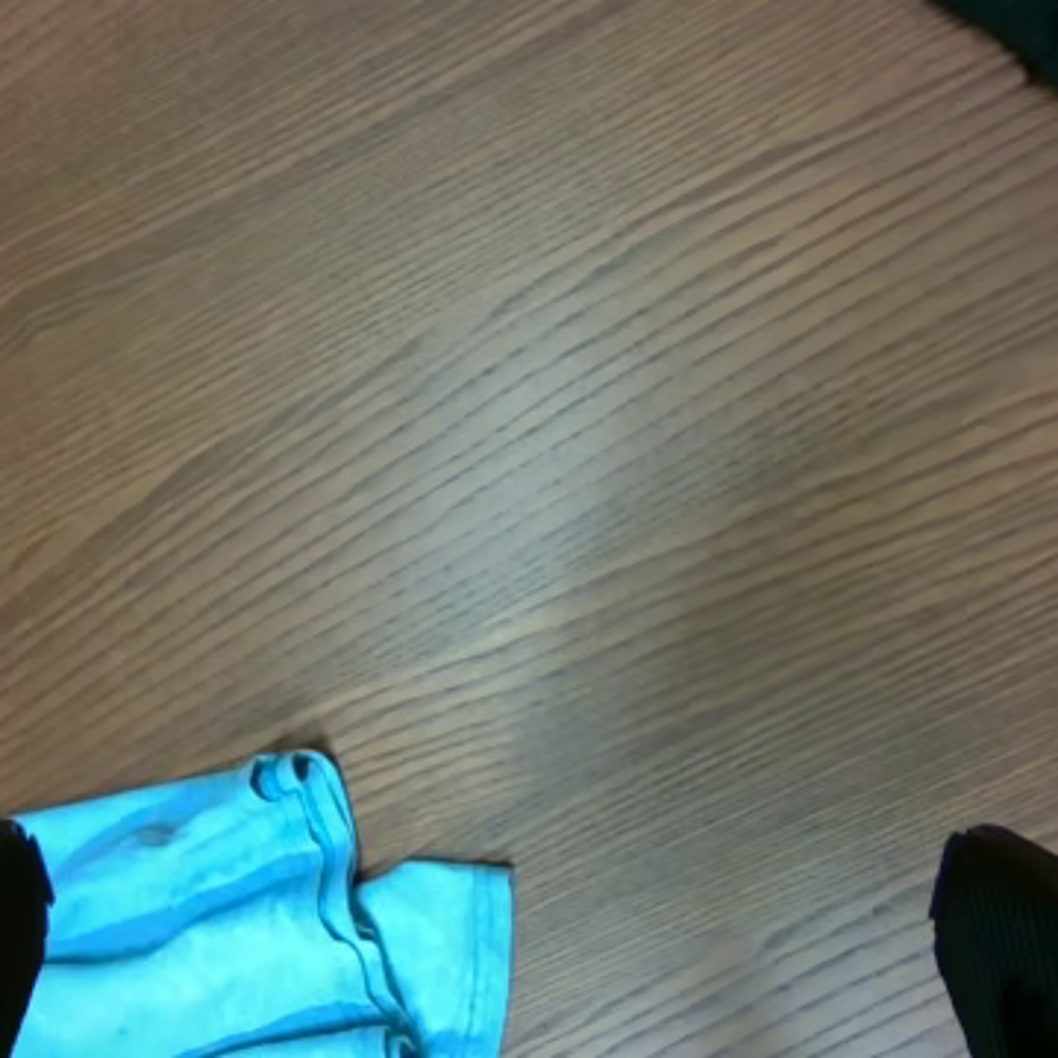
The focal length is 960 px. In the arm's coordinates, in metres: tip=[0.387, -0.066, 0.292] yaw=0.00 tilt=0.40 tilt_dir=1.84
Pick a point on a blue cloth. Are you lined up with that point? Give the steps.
Blue cloth: at (224, 953)
Spot straight below the gripper: (573, 575)
Gap right in the picture: about -0.147 m
Gap up in the picture: about -0.166 m
Picture right, in the arm's axes = (cos(yaw), sin(yaw)) = (cos(0.00), sin(0.00)) = (1.000, 0.000)
Picture up, in the arm's axes = (-sin(yaw), cos(yaw)) = (0.000, 1.000)
Move = gap right * picture right + gap up * picture up = -0.147 * (1.000, 0.000) + (-0.166) * (0.000, 1.000) = (-0.147, -0.166) m
Goal = tip + move = (0.387, -0.066) + (-0.147, -0.166) = (0.240, -0.232) m
Length of the move = sqrt((-0.147)^2 + (-0.166)^2) = 0.222 m
Lined up (within 0.02 m)? 0.222 >= 0.02, so no
